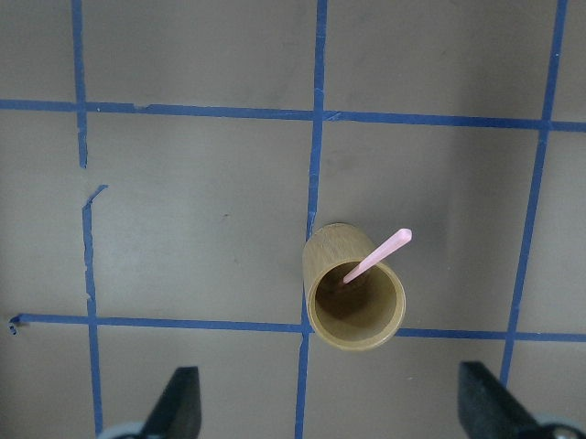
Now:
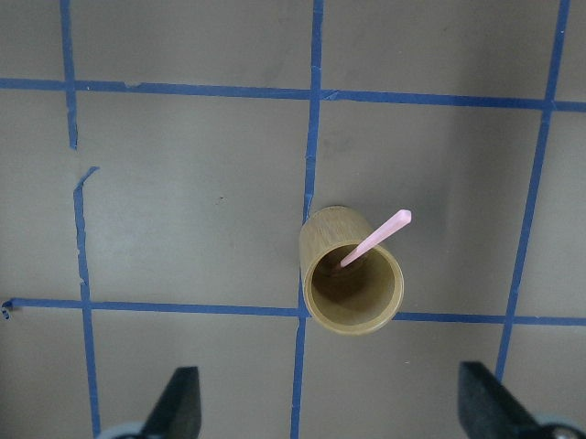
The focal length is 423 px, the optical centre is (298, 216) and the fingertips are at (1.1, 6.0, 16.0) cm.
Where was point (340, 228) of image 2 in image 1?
[342, 245]
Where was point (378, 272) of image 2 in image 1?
[380, 288]
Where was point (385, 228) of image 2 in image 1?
[387, 246]
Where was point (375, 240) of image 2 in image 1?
[377, 258]
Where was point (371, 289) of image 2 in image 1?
[373, 305]
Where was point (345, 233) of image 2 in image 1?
[348, 250]
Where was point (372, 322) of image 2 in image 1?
[374, 338]
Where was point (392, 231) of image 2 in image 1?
[393, 249]
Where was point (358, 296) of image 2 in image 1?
[360, 312]
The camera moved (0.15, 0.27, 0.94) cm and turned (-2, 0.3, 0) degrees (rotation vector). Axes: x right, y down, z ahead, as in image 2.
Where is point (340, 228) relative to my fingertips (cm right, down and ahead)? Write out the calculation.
Match in image 1: (342, 245)
Lens distortion: small
Corrected for the turn = (342, 245) rotated by (2, -0.3, 0) degrees = (340, 230)
Parallax in y = 230 - 228 = 2 px, too small to triangulate
Depth by eye ≈ 36.5 cm
Right of the camera = (x - centre x) · depth / focal length = (340 - 298) · 36.5 / 423 = 3.6 cm
Down from the camera = (y - centre y) · depth / focal length = (228 - 216) · 36.5 / 423 = 1.0 cm
Offset = (right, down, depth) - fingertips = (3.6, 1.0, 36.5) - (1.1, 6.0, 16.0) = (2.5, -5.0, 20.5) cm
Would the fingertips close on that exact spot? no
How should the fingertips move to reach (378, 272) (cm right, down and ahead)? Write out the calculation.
Match in image 1: (380, 288)
Lens distortion: small
Corrected for the turn = (380, 288) rotated by (2, -0.3, 0) degrees = (377, 273)
Parallax in x = 377 - 378 = -1 px, too small to triangulate
Depth by eye ≈ 38.6 cm
Right of the camera = (x - centre x) · depth / focal length = (378 - 298) · 38.6 / 423 = 7.3 cm
Down from the camera = (y - centre y) · depth / focal length = (272 - 216) · 38.6 / 423 = 5.1 cm
Offset = (right, down, depth) - fingertips = (7.3, 5.1, 38.6) - (1.1, 6.0, 16.0) = (6.2, -0.9, 22.6) cm
Would the fingertips close on that exact spot? no
